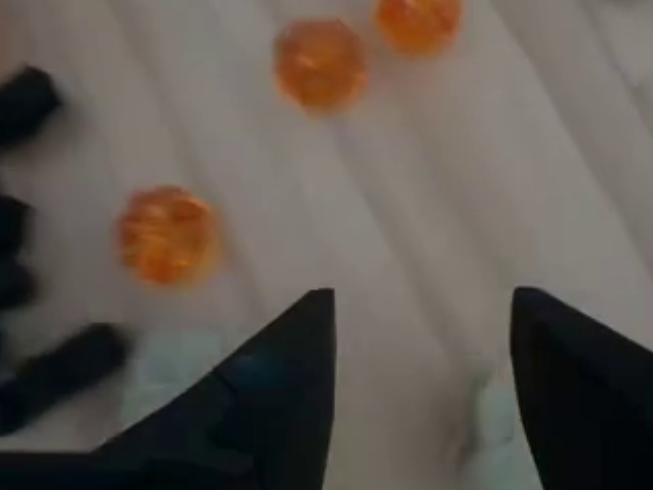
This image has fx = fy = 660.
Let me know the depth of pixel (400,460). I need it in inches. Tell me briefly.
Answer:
The camera is separated from pixel (400,460) by 6.4 inches.
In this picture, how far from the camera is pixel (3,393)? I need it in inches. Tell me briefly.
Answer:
Seen from the camera, pixel (3,393) lies at a depth of 6.1 inches.
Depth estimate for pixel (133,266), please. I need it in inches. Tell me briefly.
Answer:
The range from the camera to pixel (133,266) is 6.4 inches.
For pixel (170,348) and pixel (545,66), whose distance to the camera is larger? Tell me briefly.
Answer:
Of the pair pixel (170,348) and pixel (545,66), the one farther out is pixel (545,66).
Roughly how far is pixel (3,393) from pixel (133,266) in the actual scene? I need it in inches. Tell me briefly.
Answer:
In the real scene, pixel (3,393) and pixel (133,266) are separated by 1.5 inches, point to point.
